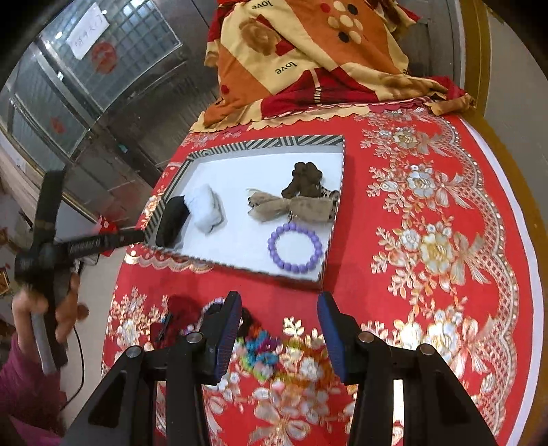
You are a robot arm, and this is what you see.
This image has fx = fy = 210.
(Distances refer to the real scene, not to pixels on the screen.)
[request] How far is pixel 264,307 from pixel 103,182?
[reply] ~177.8 cm
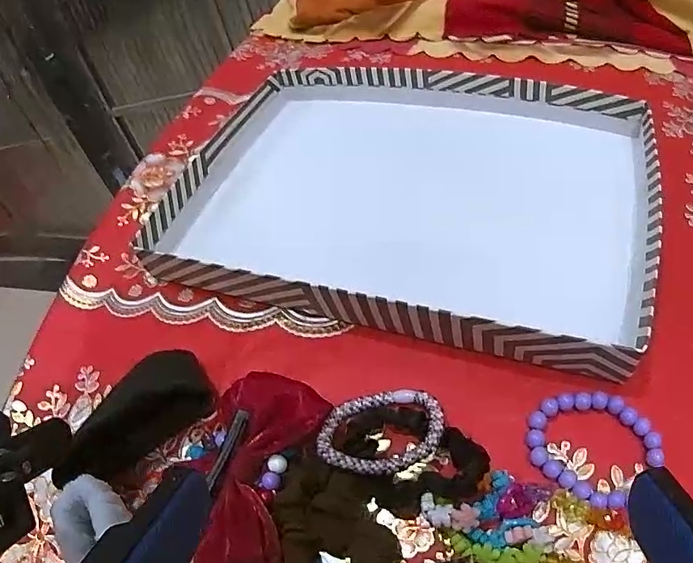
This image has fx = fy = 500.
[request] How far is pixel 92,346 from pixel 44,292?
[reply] ~170.8 cm
